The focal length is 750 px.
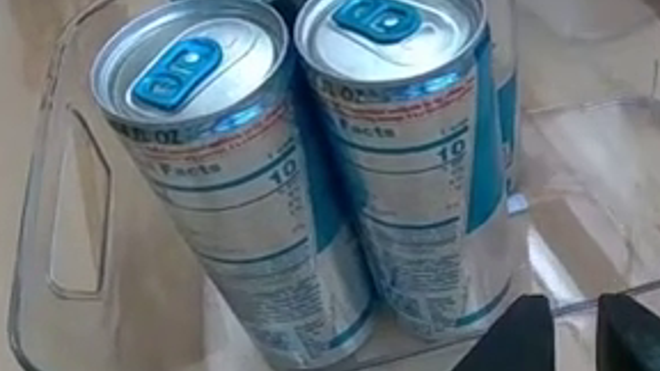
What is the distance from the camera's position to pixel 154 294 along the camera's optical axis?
0.340m

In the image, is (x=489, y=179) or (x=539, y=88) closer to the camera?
(x=489, y=179)

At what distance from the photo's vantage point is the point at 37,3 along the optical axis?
51.7 cm

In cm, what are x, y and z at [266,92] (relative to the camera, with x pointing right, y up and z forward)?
(-1.4, 2.3, 19.4)

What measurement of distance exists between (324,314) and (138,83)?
0.104 m

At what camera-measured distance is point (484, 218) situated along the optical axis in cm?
23.7

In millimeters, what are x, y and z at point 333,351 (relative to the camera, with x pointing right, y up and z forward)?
(2, -62, 282)

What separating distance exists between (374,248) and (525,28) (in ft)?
0.683

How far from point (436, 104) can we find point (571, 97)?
19.4 cm

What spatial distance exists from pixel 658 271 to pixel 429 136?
5.71 inches

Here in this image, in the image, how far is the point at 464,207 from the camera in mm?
227

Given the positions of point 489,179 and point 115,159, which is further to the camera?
point 115,159

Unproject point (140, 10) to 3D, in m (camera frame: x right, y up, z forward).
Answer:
(-0.109, 0.105, 0.488)

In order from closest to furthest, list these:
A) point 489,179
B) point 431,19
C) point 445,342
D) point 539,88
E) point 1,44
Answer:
point 431,19
point 489,179
point 445,342
point 539,88
point 1,44

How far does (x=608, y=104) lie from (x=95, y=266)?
0.249 m

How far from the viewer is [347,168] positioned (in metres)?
0.218

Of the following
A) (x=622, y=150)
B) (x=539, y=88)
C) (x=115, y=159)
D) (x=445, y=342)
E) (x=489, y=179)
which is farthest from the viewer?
(x=115, y=159)

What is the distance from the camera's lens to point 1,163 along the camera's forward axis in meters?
0.422

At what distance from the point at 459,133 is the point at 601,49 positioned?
21.3 cm

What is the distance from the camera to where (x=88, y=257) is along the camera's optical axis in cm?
36.4

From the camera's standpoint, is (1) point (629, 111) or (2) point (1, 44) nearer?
(1) point (629, 111)

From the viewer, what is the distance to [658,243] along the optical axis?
0.292 metres

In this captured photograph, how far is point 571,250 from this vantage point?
30.2cm
